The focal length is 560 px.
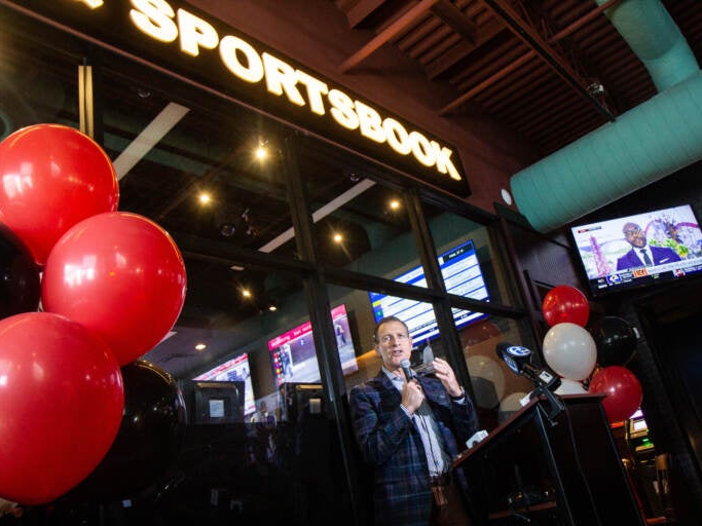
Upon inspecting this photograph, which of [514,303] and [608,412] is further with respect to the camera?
[514,303]

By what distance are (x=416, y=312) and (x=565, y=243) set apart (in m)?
3.35

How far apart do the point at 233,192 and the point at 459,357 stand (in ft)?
6.08

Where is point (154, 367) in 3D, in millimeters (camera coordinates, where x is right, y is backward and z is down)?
(-536, -1559, 285)

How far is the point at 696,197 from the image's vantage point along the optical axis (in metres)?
7.17

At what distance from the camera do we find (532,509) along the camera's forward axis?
229cm

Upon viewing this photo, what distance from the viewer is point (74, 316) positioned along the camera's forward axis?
48.7 inches

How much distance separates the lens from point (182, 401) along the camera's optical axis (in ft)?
5.17

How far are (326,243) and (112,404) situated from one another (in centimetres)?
260

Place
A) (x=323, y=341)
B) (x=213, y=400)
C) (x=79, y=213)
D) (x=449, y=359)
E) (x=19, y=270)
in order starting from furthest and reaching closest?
(x=449, y=359), (x=323, y=341), (x=213, y=400), (x=79, y=213), (x=19, y=270)

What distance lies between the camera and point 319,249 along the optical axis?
10.7 ft

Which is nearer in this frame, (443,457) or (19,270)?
(19,270)

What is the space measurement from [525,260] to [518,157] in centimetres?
160

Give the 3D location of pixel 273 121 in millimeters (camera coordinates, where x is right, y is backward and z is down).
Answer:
(-469, -3460, -863)

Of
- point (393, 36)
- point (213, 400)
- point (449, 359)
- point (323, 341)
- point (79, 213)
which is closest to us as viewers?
point (79, 213)

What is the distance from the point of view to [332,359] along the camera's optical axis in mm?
2957

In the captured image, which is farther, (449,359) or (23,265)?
(449,359)

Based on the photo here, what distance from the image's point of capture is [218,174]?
3434 millimetres

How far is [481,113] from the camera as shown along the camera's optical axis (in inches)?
243

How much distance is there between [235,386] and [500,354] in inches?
48.2

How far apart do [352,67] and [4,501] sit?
3562mm

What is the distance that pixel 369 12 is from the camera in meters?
4.49

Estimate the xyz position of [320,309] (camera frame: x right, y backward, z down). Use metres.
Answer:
(-0.17, -3.06, 0.25)
